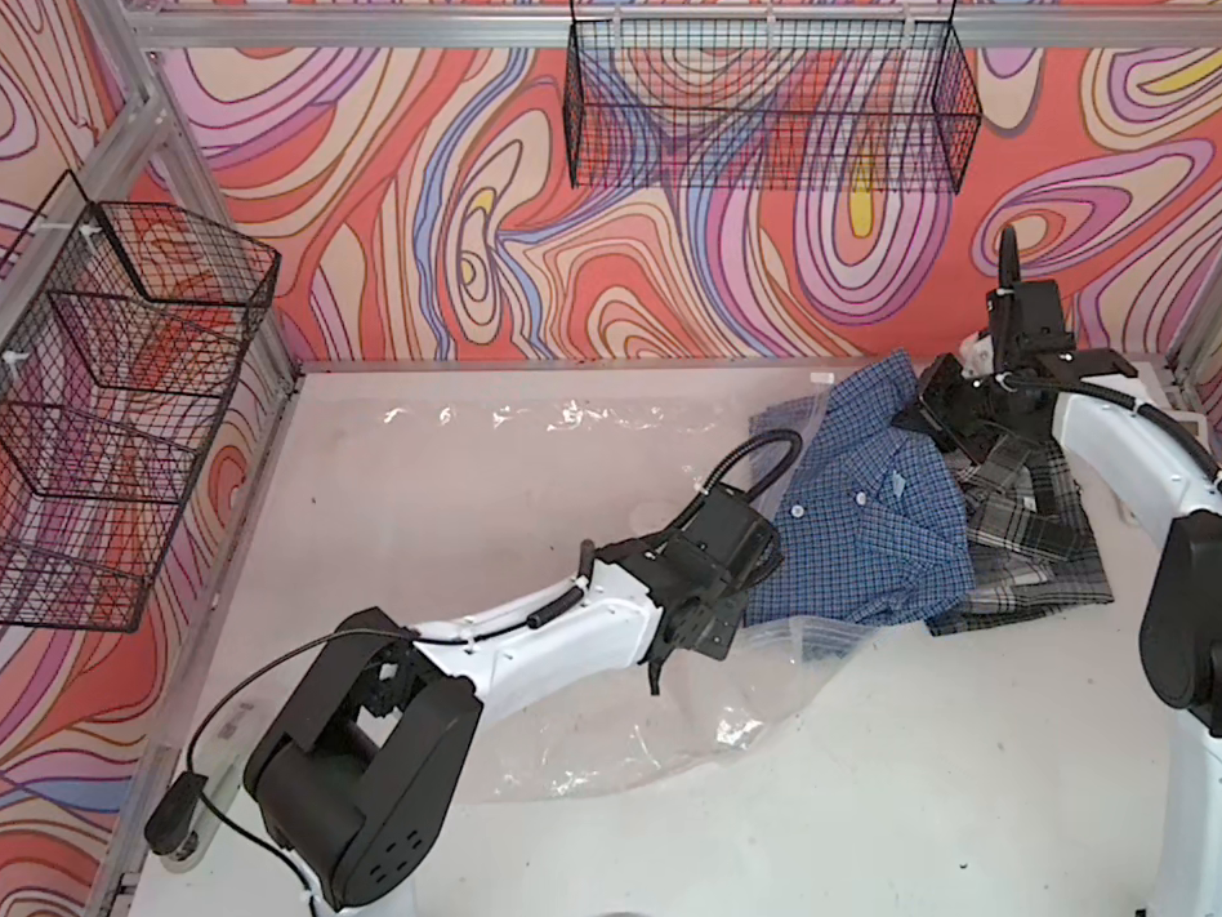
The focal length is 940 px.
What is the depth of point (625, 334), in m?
1.23
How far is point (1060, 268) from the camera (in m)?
1.16
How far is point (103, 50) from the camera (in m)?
0.90
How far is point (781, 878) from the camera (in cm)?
82.3
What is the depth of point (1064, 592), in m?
0.99
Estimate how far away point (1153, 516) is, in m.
0.64
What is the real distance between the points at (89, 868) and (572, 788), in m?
0.45
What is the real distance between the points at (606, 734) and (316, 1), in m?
0.76
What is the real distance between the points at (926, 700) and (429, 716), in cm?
61.0
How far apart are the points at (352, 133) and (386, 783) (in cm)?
77.8
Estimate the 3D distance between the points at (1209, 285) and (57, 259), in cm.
123.4
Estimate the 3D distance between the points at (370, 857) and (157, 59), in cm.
83.0
